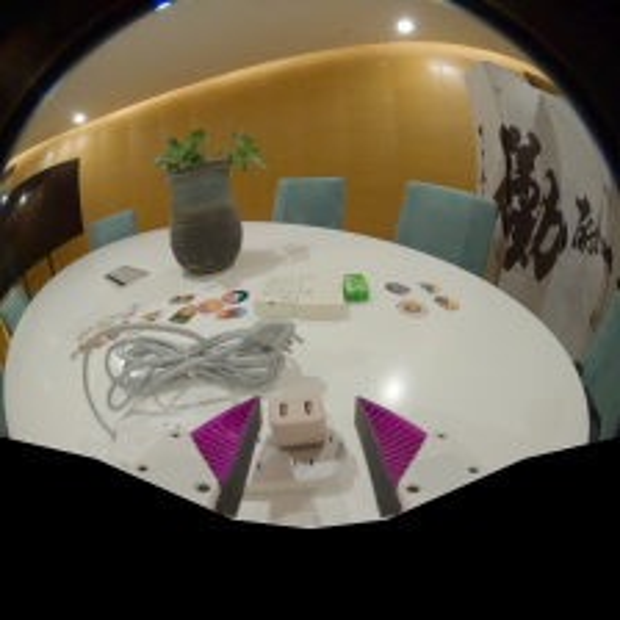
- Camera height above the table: 22 cm
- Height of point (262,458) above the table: 3 cm
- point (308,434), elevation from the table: 6 cm
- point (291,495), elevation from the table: 0 cm
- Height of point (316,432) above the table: 6 cm
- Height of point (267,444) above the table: 3 cm
